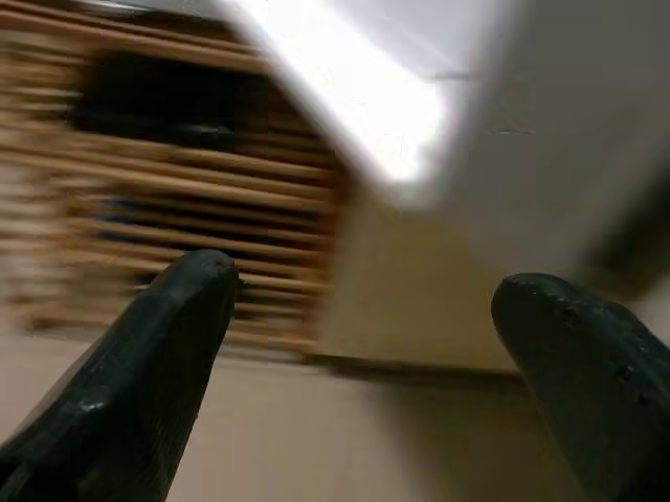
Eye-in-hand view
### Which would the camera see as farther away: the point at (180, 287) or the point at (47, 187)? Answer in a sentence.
It's the point at (47, 187).

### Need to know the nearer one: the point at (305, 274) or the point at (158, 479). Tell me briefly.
Should be the point at (158, 479).

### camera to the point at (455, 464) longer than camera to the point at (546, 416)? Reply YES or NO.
YES

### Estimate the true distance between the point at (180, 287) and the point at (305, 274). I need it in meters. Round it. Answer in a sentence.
It's about 0.72 metres.

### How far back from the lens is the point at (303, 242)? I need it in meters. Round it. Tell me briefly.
Looks like 0.80 metres.

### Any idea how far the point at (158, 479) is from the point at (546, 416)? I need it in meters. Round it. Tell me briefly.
approx 0.07 metres

